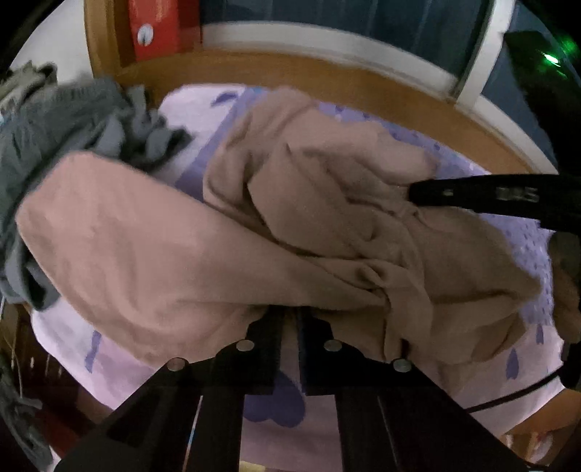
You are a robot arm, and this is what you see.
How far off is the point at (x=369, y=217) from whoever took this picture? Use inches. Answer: 5.6 in
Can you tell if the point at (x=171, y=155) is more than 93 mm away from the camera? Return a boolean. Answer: True
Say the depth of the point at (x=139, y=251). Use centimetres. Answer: 13.3 cm
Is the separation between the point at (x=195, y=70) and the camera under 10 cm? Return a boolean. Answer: False
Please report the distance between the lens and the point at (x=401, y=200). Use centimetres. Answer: 15.8 cm
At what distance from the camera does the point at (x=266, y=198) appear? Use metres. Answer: 0.138 m
